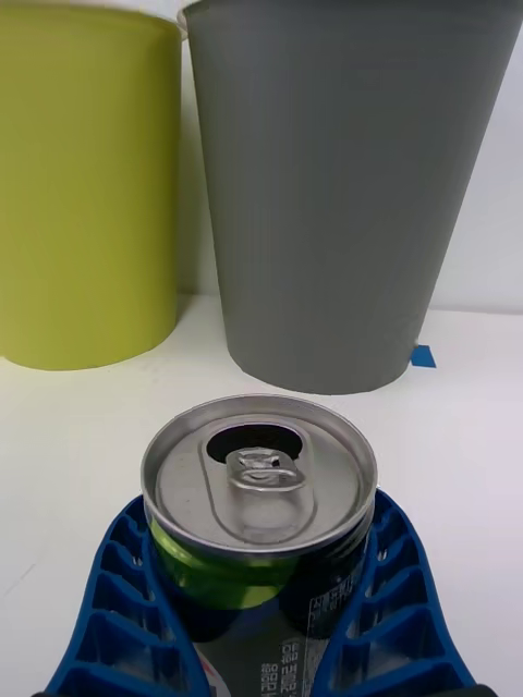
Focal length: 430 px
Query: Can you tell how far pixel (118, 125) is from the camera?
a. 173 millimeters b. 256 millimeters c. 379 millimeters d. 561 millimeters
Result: b
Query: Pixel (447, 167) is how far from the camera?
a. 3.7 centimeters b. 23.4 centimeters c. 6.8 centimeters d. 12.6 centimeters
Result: b
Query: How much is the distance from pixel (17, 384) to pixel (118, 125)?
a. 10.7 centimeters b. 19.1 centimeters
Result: b
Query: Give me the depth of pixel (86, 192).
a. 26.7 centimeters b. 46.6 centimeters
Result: a
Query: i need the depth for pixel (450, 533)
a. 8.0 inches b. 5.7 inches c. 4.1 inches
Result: a
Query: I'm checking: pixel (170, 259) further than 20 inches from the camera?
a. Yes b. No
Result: b
